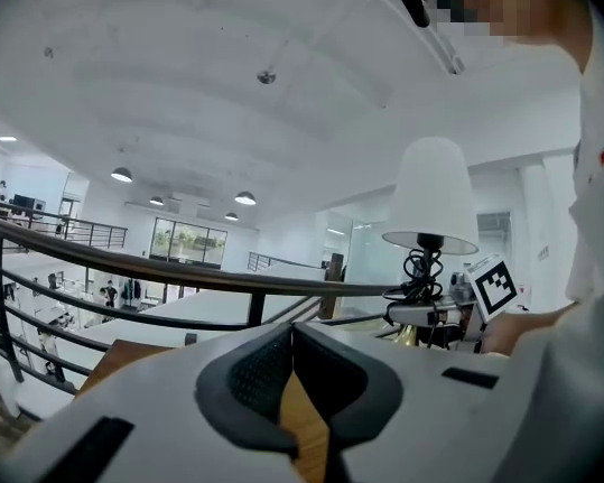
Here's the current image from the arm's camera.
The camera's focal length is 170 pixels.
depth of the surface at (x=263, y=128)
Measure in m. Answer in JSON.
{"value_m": 2.89}
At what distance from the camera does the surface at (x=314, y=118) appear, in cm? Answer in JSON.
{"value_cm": 256}
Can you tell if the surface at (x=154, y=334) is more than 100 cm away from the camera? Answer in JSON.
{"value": true}
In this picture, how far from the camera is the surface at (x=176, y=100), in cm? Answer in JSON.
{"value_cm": 203}
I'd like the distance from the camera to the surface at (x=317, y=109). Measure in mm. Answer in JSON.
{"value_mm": 2364}
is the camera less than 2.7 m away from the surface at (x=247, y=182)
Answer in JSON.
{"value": false}
